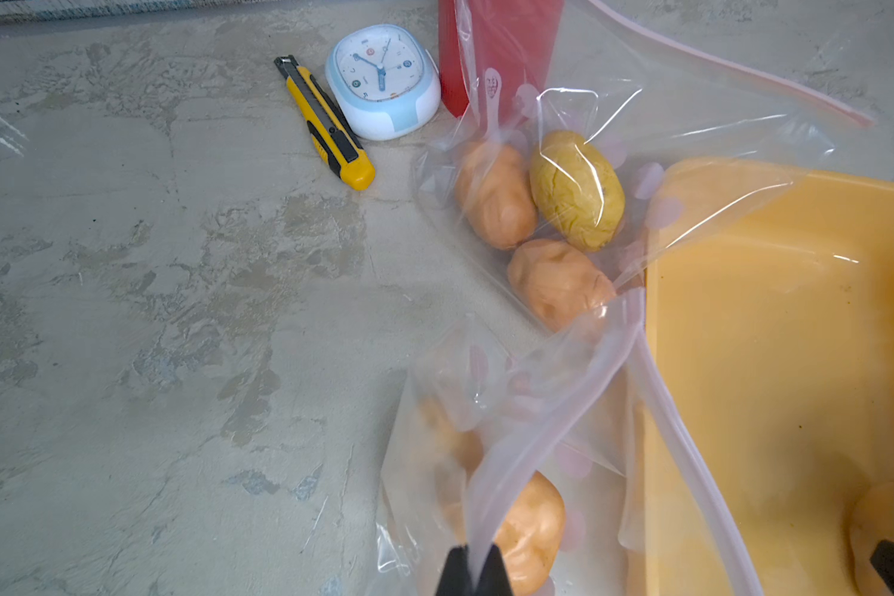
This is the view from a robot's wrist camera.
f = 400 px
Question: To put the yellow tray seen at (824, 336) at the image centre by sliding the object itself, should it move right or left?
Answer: Left

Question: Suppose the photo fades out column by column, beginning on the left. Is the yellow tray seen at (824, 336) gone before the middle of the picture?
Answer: No

